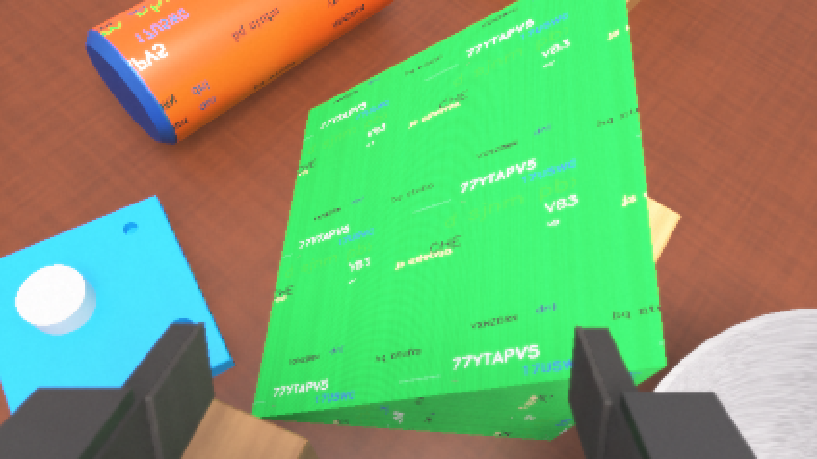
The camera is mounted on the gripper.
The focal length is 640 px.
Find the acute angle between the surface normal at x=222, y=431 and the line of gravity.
approximately 0°
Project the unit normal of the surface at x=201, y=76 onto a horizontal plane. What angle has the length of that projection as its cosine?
approximately 30°
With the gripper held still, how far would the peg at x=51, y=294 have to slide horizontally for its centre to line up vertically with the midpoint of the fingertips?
approximately 13 cm
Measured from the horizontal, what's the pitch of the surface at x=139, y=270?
approximately 0°
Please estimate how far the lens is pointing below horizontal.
approximately 63°
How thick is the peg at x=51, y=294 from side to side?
approximately 2 cm
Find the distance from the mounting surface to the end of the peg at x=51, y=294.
approximately 1 cm
